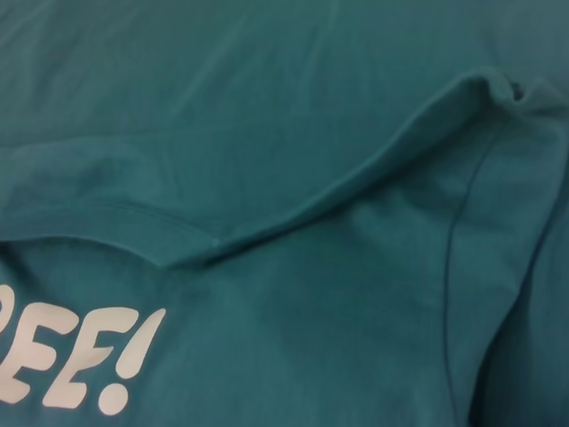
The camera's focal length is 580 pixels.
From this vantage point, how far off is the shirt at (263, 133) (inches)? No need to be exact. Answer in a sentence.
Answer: The range from the camera to the shirt at (263, 133) is 13 inches.
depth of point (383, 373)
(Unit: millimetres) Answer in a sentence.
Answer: The distance between the lens and point (383, 373) is 219 millimetres.
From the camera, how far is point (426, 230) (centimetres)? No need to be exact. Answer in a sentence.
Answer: Relative to the camera, point (426, 230) sits at a depth of 25 centimetres.
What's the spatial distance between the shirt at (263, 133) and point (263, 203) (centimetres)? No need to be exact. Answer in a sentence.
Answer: The straight-line distance between the shirt at (263, 133) and point (263, 203) is 5 centimetres.
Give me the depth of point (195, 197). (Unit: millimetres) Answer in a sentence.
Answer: The range from the camera to point (195, 197) is 310 millimetres.
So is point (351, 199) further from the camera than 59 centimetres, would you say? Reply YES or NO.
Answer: NO
